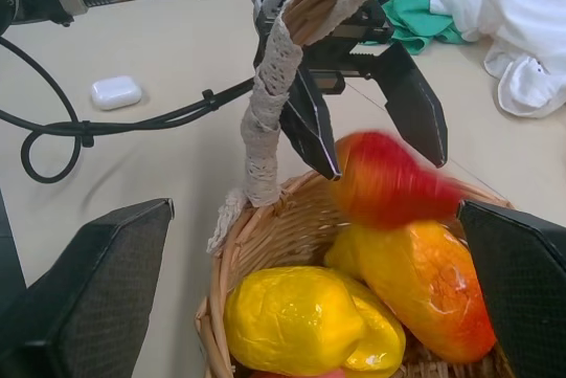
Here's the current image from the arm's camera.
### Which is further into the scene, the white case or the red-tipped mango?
The white case

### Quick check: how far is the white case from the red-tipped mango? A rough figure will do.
335 millimeters

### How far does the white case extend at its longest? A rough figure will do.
51 millimeters

